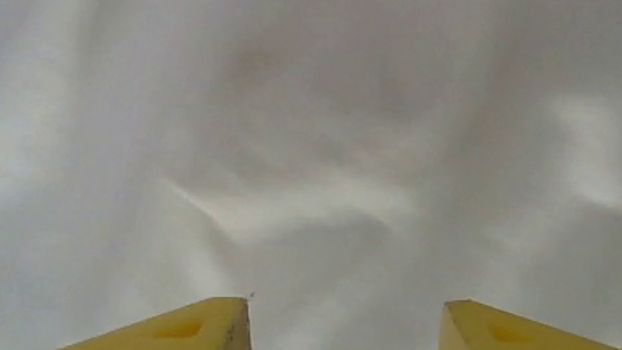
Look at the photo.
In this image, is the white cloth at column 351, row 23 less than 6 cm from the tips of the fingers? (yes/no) no
